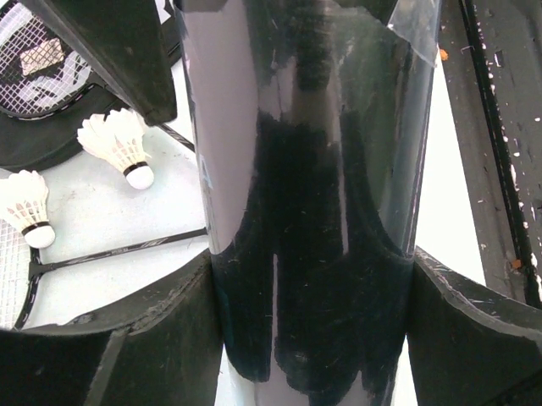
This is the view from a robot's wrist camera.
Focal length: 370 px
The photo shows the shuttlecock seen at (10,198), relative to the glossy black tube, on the left.
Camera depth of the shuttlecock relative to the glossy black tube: farther.
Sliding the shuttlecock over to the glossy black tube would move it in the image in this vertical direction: up.
